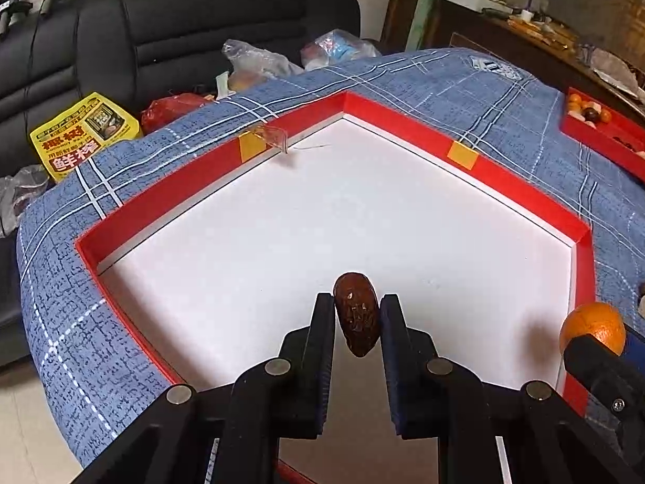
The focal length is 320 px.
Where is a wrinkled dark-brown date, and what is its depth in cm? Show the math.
Position in the image: (358, 314)
Edges: (347, 272), (370, 350)
Apparent size = √((370 - 347)² + (350 - 272)²) = 81 px
Actual size ≈ 3.2 cm
Distance from the camera = focal length × actual size / apparent size = 320 × 3.2 / 81 = 12.6 cm
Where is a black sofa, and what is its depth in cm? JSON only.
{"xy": [139, 23], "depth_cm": 67.7}
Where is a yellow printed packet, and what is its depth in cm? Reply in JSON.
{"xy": [85, 133], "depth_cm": 53.5}
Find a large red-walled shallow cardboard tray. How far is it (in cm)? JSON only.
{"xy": [154, 196], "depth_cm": 15.8}
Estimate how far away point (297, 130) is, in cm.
25.3
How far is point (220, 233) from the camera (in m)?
0.179
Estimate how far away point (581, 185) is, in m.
0.322
